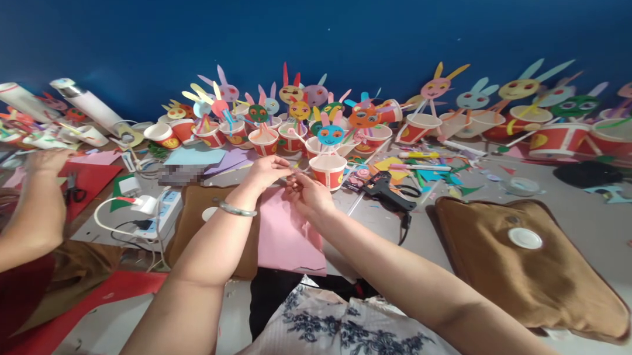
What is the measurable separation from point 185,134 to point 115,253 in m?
0.630

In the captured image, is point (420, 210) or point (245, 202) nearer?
point (245, 202)

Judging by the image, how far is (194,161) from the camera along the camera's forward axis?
439 millimetres

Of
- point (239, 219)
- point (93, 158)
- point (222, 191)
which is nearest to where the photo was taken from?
point (239, 219)

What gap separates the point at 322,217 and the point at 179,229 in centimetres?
26.3

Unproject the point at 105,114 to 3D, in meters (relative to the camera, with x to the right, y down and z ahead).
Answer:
(-0.623, -0.250, 0.412)

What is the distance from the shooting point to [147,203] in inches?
11.78

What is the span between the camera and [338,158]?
403 millimetres

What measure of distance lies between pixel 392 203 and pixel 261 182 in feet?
0.879

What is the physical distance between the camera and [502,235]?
0.394 metres

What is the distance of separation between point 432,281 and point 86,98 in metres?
0.873

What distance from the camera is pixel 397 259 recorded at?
11.38 inches

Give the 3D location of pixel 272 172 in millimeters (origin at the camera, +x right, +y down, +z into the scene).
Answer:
(-84, -12, 351)

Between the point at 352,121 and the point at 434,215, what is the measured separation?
0.292m

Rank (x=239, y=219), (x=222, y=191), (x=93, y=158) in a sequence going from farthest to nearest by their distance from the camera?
1. (x=93, y=158)
2. (x=222, y=191)
3. (x=239, y=219)

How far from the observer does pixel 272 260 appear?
1.100 ft

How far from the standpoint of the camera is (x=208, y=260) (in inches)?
10.13

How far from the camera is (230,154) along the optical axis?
1.600ft

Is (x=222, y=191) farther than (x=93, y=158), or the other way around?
(x=93, y=158)

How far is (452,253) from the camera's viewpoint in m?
0.387

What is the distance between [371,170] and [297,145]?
0.201 metres

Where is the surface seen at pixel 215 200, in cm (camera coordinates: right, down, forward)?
(-18.8, 5.9, 32.2)
